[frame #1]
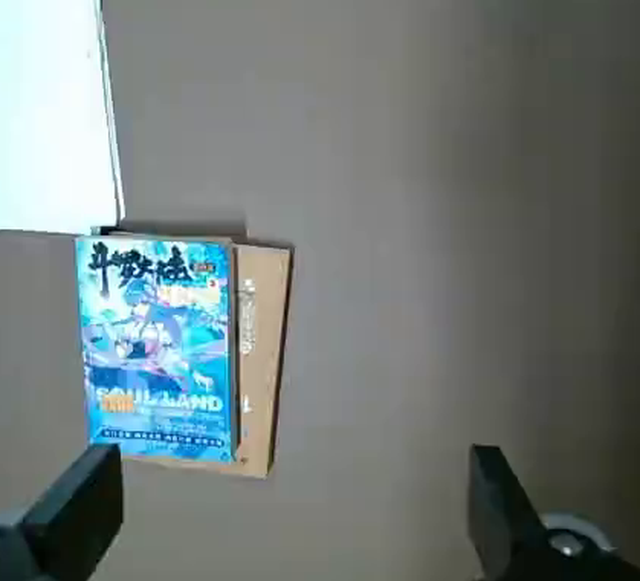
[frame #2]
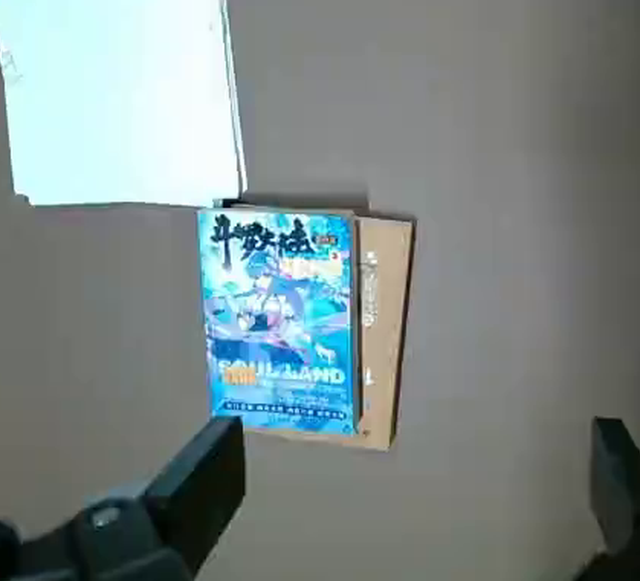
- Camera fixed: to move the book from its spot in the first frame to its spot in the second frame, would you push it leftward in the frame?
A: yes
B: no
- B
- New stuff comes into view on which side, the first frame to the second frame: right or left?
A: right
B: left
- B
